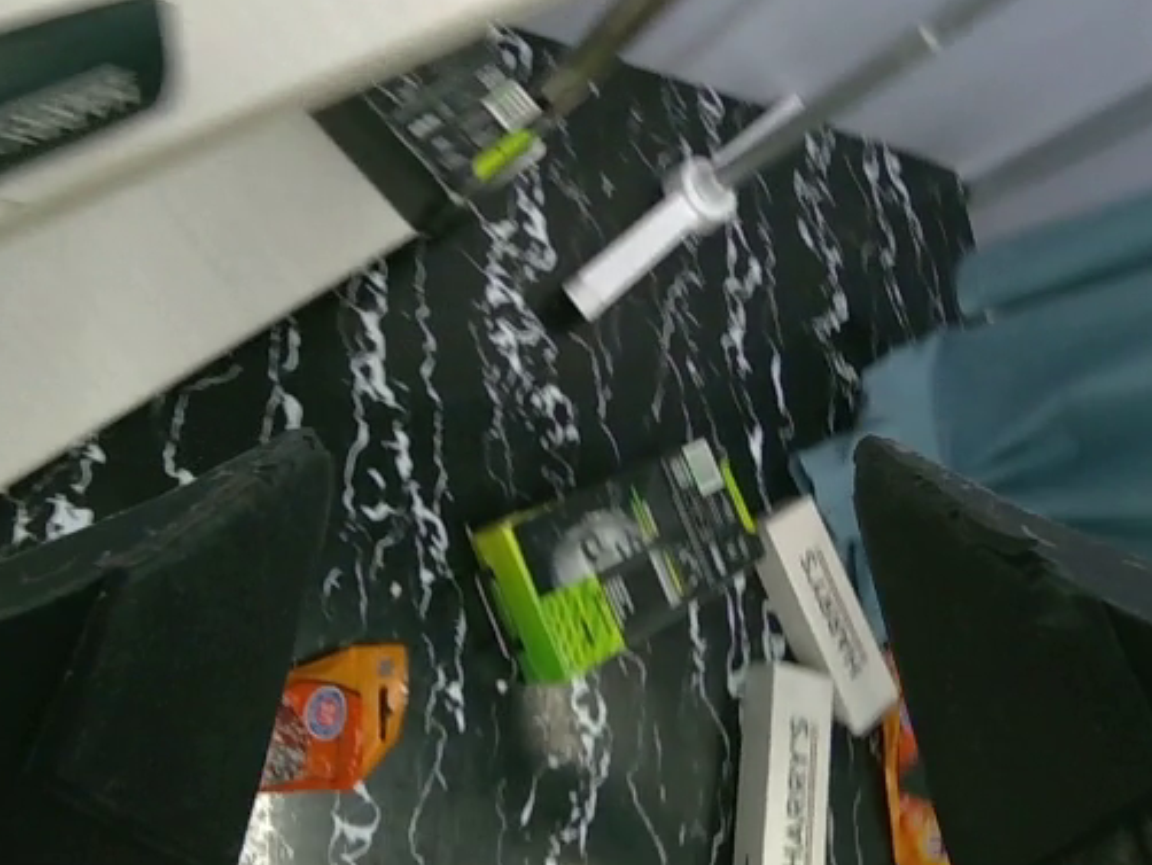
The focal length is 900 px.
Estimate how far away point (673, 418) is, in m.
0.695
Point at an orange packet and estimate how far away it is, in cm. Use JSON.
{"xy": [338, 726], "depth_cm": 47.1}
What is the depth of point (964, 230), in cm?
101.4
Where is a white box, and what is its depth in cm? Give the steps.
Pixel: (802, 572)
Edges: (774, 511), (870, 727)
Size in the image = √((870 - 774)² + (727 - 511)²) = 236 px
Actual size ≈ 17.3 cm
Distance from the camera = focal length · actual size / size in the image = 900 · 17.3 / 236 = 66.0 cm
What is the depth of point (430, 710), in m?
0.524
